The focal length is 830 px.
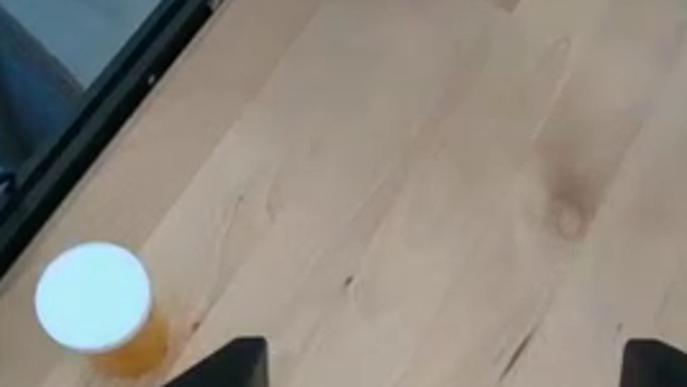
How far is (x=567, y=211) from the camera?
1.411ft

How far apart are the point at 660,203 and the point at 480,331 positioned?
12.3cm

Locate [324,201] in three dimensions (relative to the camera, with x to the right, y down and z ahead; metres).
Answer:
(-0.010, 0.004, 0.430)

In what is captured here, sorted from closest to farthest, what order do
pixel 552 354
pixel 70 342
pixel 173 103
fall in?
pixel 70 342
pixel 552 354
pixel 173 103

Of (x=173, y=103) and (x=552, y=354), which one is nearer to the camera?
(x=552, y=354)

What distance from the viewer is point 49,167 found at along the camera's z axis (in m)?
0.43

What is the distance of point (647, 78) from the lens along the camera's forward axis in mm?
468

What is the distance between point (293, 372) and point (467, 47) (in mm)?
210

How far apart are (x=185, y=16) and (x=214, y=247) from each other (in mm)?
140

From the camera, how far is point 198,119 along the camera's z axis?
1.475ft

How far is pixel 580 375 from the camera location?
39.2 centimetres

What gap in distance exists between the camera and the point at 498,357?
395 mm

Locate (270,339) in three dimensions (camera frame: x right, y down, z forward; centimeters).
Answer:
(-3.5, 7.1, 39.6)

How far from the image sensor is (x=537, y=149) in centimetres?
44.6

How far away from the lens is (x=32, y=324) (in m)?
0.40

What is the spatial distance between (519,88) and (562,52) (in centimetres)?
3.6

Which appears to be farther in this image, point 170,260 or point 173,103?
point 173,103

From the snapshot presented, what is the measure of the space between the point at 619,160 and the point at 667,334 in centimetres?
9.8

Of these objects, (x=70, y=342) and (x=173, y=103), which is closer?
(x=70, y=342)

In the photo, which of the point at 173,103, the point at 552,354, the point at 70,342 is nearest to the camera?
the point at 70,342

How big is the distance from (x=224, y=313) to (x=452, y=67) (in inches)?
7.37

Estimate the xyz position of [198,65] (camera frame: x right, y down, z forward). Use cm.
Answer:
(-8.0, -7.0, 46.5)

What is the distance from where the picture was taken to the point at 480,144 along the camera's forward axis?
1.465 feet
